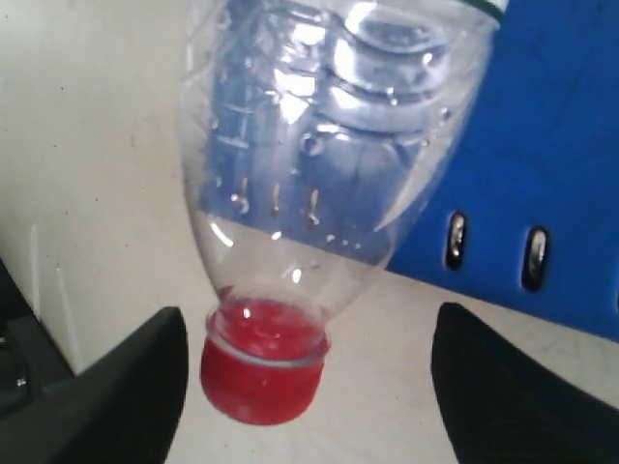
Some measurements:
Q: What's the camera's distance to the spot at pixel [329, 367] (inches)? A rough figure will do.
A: 7 inches.
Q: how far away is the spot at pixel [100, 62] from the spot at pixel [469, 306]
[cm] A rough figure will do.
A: 29 centimeters.
